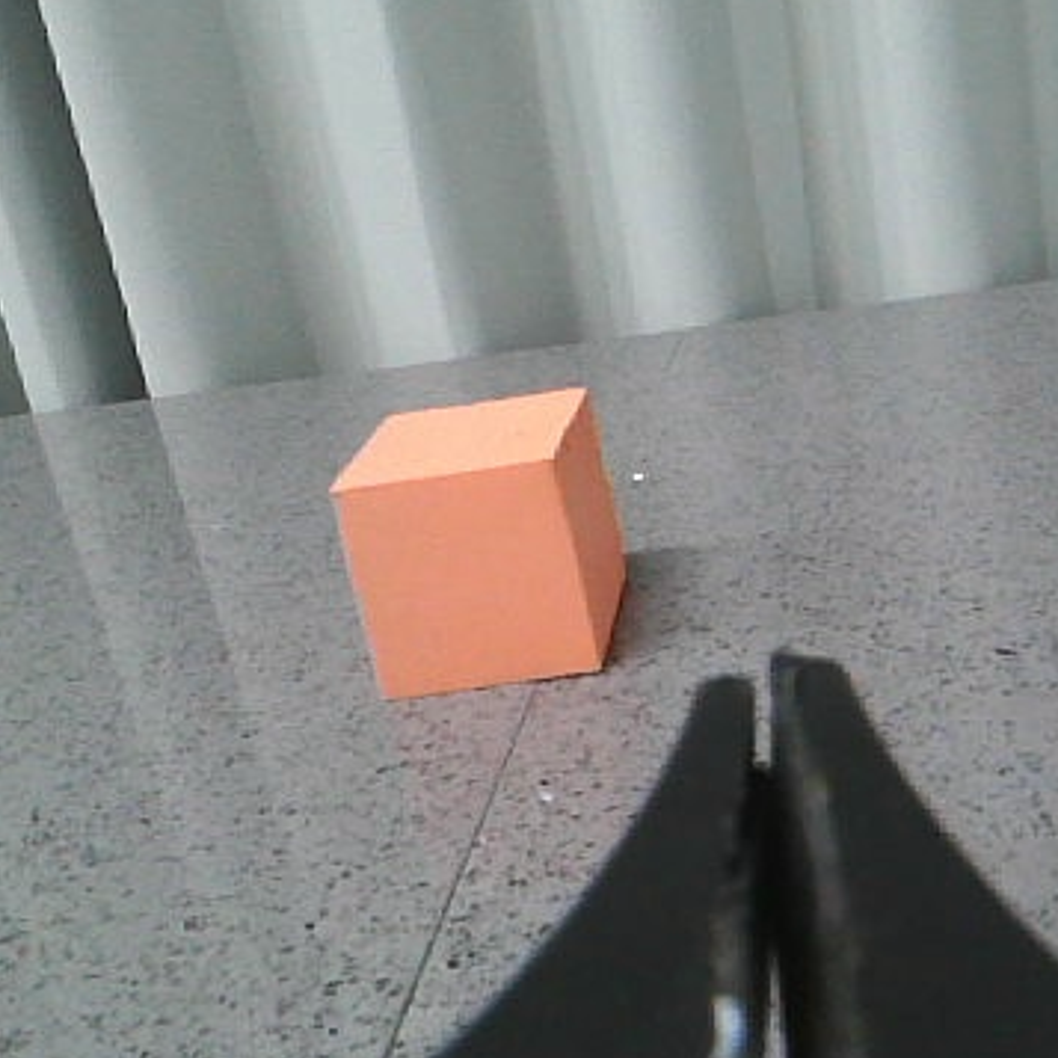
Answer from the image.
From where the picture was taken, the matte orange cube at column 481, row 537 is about 0.38 metres away.
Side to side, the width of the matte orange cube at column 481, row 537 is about 0.08 metres.
